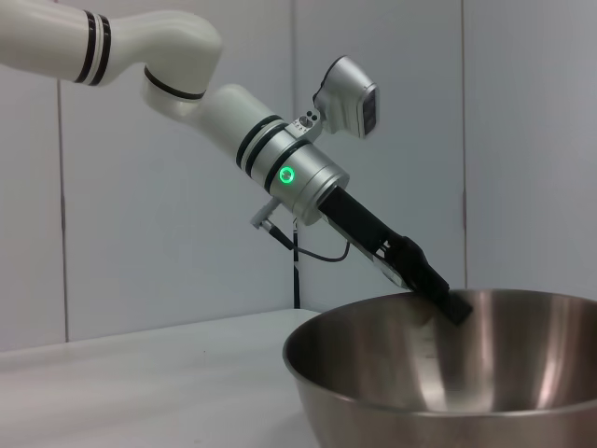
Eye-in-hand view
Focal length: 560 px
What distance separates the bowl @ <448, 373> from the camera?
around 45.4 centimeters
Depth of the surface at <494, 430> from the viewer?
around 26.2 centimeters
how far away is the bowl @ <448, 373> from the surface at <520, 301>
around 8.1 centimeters
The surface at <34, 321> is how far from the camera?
around 81.0 centimeters
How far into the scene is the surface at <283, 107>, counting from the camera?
around 105.4 centimeters
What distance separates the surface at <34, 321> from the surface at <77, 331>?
around 6.2 centimeters
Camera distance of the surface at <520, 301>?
around 44.3 centimeters
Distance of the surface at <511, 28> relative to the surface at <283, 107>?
around 47.0 centimeters
